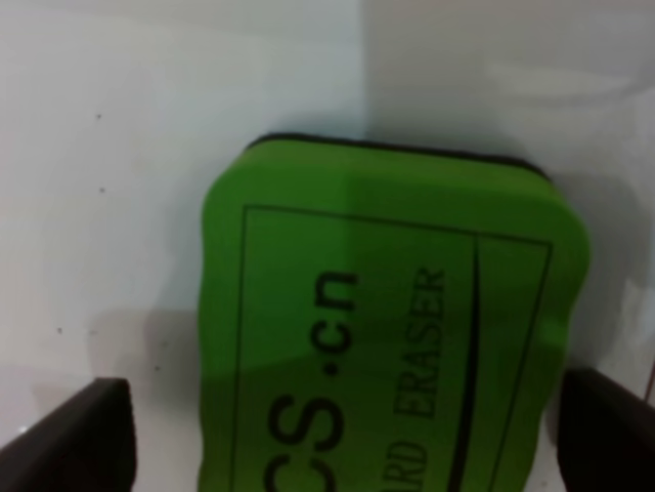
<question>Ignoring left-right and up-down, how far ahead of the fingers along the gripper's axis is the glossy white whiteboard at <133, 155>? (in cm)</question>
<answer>2.1 cm</answer>
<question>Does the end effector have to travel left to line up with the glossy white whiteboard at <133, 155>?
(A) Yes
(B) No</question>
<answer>A</answer>
